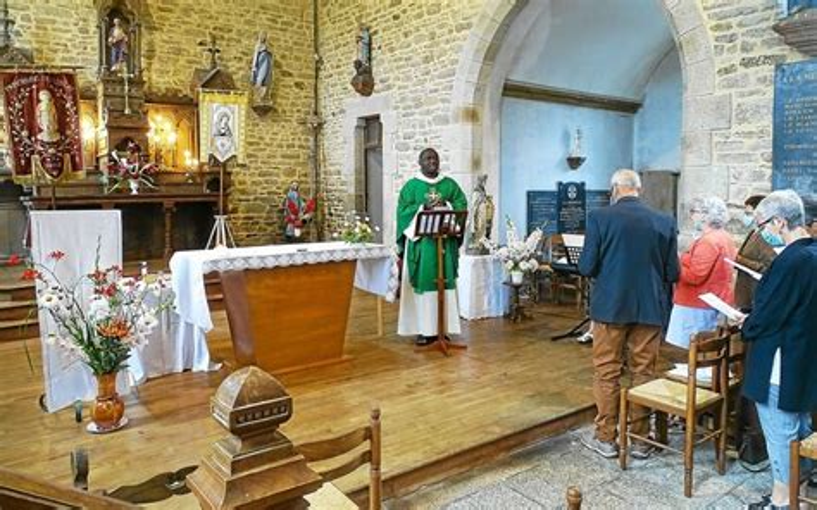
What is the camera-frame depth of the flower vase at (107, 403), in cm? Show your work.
Edges: (107, 373), (107, 432)
True span parallel to the image plane ~ 35.3 cm
Span in the image = 432 - 373 = 59 px
Focal length ~ 600 px
Depth = focal length * true span / span in the image = 600 * 35.3 / 59 = 359.0 cm
